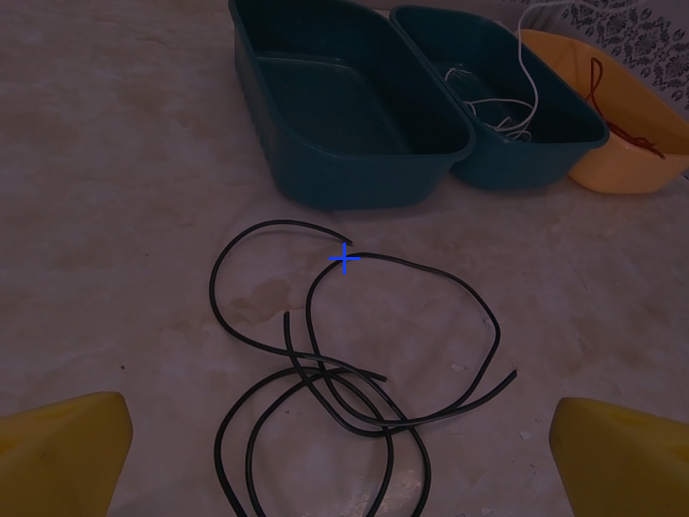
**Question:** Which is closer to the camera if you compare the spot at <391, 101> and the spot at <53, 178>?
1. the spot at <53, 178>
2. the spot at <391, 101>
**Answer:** 1

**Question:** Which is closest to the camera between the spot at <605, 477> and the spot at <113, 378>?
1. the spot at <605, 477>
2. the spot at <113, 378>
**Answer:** 1

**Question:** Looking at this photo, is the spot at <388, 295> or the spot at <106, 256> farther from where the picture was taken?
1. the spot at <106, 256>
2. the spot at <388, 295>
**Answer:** 2

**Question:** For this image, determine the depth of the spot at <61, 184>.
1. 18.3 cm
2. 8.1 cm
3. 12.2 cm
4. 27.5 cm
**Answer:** 4

